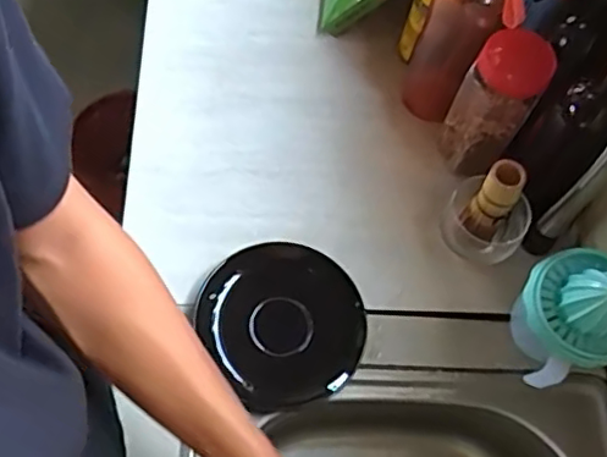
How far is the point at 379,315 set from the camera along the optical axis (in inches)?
26.17

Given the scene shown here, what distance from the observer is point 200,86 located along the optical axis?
0.764m

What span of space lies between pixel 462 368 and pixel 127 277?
0.362 metres

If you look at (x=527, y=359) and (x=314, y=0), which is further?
(x=314, y=0)

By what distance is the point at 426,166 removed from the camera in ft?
2.410

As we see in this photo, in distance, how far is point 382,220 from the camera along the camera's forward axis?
0.709m

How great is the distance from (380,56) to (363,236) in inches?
9.15

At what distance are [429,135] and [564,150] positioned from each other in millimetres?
165

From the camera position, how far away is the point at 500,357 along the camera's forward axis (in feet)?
2.175

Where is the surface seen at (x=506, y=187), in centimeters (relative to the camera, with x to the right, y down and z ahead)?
(17.6, -3.6, 61.1)

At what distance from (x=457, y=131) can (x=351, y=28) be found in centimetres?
18.8

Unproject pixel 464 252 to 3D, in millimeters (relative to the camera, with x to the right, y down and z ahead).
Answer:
(160, 24, 699)

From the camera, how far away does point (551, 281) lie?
1.967ft

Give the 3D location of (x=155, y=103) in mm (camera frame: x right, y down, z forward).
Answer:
(-165, -139, 751)

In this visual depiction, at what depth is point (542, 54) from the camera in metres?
0.616

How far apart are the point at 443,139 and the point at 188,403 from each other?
1.392ft

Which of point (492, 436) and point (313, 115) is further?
point (313, 115)

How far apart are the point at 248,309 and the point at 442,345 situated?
189 millimetres

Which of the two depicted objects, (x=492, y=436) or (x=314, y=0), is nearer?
(x=492, y=436)

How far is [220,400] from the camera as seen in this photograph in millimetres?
446

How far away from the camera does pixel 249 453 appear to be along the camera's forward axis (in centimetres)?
44.5
